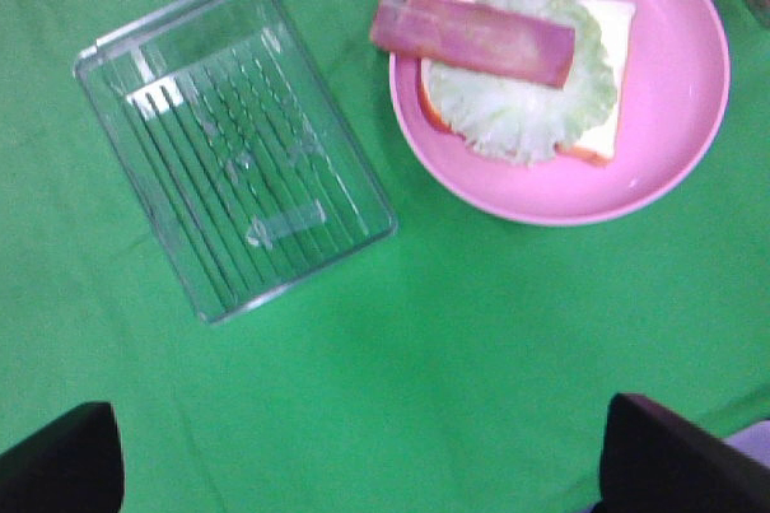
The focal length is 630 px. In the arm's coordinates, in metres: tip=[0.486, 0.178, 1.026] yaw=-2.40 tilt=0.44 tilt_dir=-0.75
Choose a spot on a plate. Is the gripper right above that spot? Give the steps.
Plate: at (677, 70)
Spot straight below the gripper: (366, 361)
Error right in the picture ≈ 0.201 m
Error up in the picture ≈ 0.196 m
Picture right, in the arm's axes = (cos(yaw), sin(yaw)) = (cos(-2.40), sin(-2.40)) = (-0.737, -0.675)
Picture up, in the arm's axes = (-sin(yaw), cos(yaw)) = (0.675, -0.737)
Move = error right × picture right + error up × picture up = 0.201 × (-0.737, -0.675) + 0.196 × (0.675, -0.737) = (-0.016, -0.280) m
New position = tip + move = (0.486, 0.178) + (-0.016, -0.280) = (0.470, -0.102) m
Length of the move = √((-0.016)² + (-0.280)²) = 0.280 m
Lined up (within 0.02 m)? 0.280 ≥ 0.02, so no
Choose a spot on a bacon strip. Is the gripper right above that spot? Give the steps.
Bacon strip: at (480, 37)
Spot straight below the gripper: (366, 361)
Error right in the picture ≈ 0.069 m
Error up in the picture ≈ 0.207 m
Picture right, in the arm's axes = (cos(yaw), sin(yaw)) = (cos(-2.40), sin(-2.40)) = (-0.737, -0.675)
Picture up, in the arm's axes = (-sin(yaw), cos(yaw)) = (0.675, -0.737)
Move = error right × picture right + error up × picture up = 0.069 × (-0.737, -0.675) + 0.207 × (0.675, -0.737) = (0.089, -0.199) m
New position = tip + move = (0.486, 0.178) + (0.089, -0.199) = (0.575, -0.021) m
Length of the move = √(0.089² + (-0.199)²) = 0.218 m
Lined up (within 0.02 m)? 0.218 ≥ 0.02, so no
